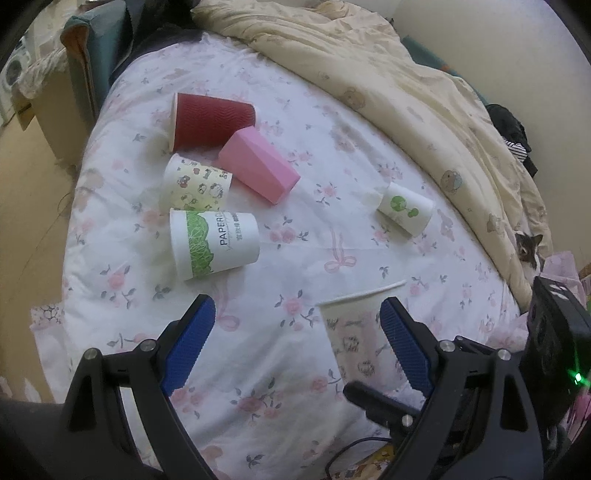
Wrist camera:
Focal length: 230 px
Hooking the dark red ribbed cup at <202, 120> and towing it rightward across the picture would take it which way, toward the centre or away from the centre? Toward the centre.
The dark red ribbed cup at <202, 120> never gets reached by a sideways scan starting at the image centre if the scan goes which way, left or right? Right.
